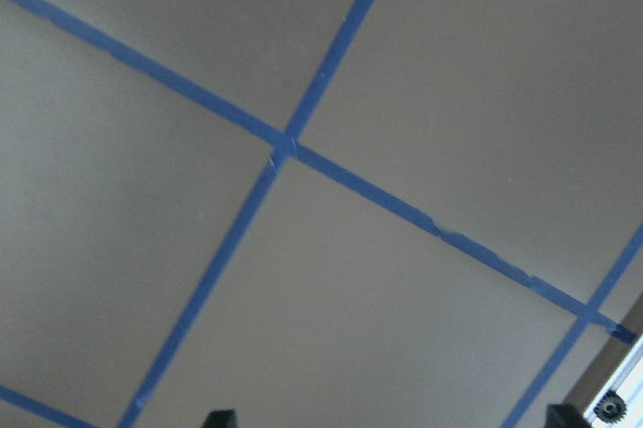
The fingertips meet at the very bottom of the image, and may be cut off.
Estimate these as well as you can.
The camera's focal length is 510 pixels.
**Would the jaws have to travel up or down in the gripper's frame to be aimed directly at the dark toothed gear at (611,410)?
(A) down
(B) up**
A

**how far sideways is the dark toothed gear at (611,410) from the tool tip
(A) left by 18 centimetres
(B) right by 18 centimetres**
B

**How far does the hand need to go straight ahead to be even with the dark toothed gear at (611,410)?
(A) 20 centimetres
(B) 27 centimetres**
A

